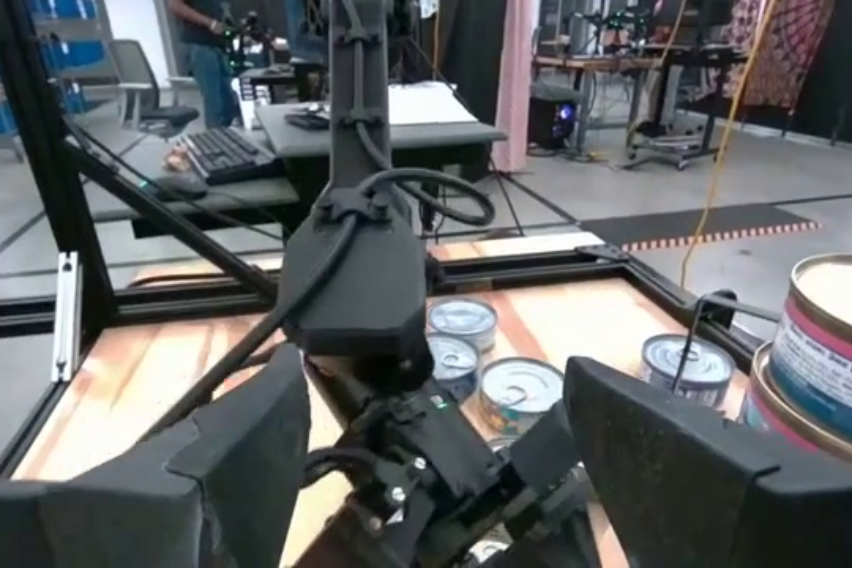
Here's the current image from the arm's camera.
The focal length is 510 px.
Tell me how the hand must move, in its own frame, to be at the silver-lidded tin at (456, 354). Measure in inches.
right: 2.1 in, then down: 8.0 in, then forward: 15.2 in
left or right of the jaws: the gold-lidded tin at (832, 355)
right
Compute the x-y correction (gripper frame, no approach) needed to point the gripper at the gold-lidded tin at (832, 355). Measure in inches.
right: 5.7 in, then down: 1.2 in
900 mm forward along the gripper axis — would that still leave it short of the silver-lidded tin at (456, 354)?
no
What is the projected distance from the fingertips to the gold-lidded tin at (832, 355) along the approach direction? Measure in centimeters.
6.5 cm
